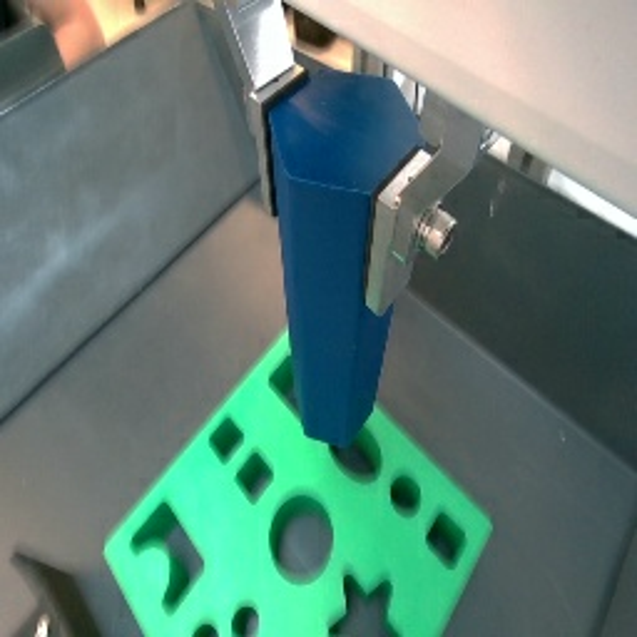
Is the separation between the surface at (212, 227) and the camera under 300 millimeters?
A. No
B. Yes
A
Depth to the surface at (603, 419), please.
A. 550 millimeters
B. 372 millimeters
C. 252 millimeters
B
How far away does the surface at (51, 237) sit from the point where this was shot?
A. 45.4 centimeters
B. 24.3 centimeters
A
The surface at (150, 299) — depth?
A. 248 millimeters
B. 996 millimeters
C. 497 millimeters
C
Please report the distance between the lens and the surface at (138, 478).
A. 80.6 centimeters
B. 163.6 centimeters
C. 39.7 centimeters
C
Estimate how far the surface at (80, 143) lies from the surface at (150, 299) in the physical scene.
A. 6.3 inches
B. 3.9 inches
A
